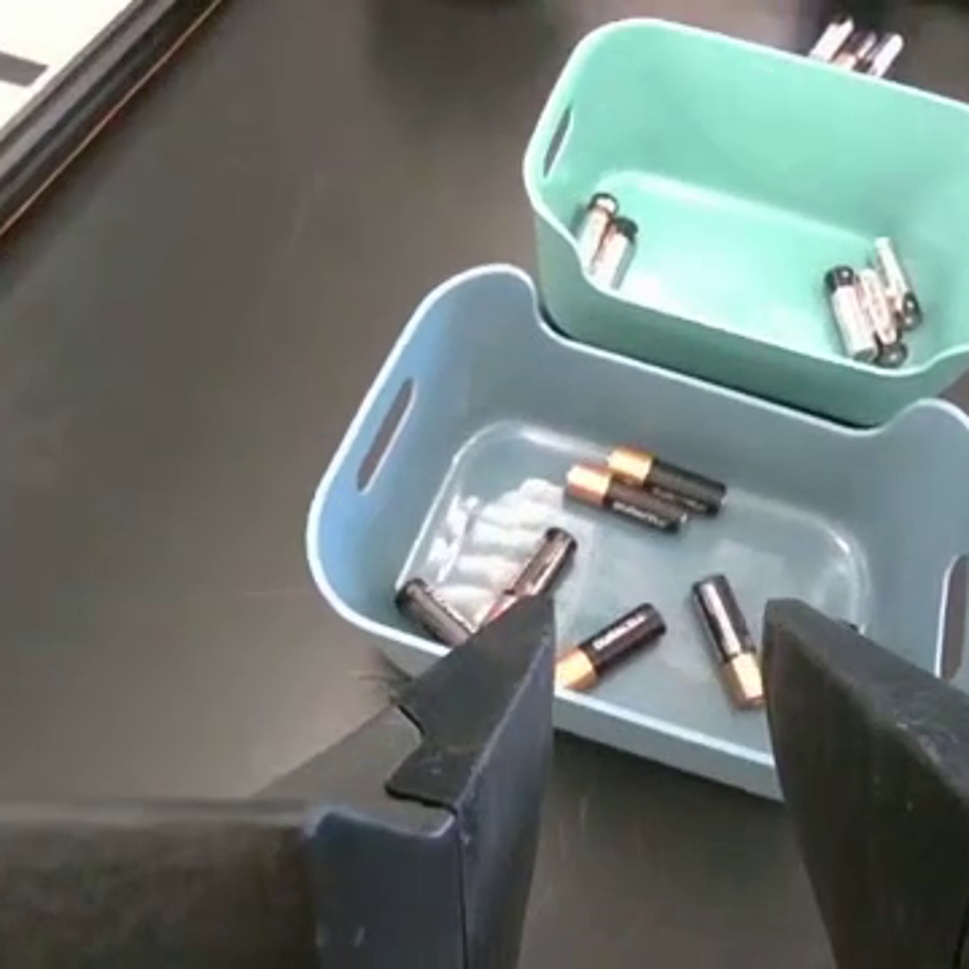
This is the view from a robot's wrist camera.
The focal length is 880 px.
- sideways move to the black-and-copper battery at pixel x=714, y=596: right by 3.8 cm
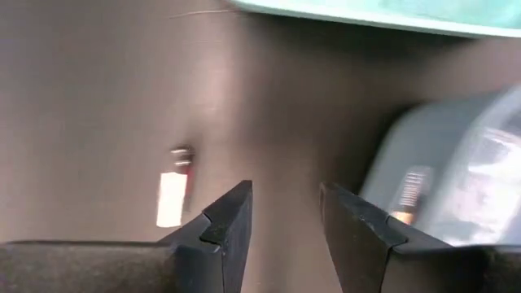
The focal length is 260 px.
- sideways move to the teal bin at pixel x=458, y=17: right by 10.2 cm
